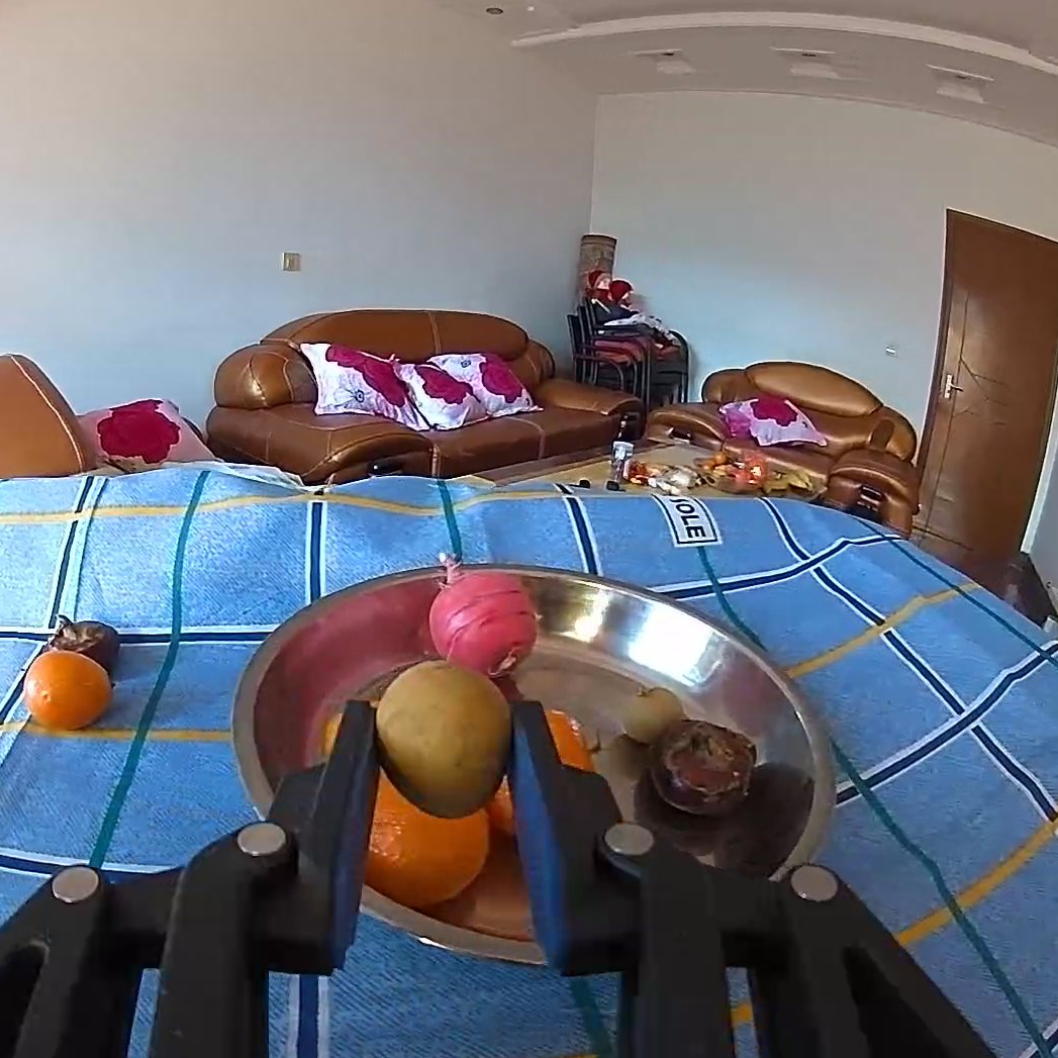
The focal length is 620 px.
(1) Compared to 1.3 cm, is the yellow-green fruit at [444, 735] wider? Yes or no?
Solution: yes
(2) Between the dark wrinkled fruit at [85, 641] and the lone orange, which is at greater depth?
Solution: It would be the dark wrinkled fruit.
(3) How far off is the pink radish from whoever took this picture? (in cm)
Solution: Roughly 27.9 cm from the viewpoint.
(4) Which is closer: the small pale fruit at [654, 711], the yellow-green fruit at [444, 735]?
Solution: The yellow-green fruit is nearer.
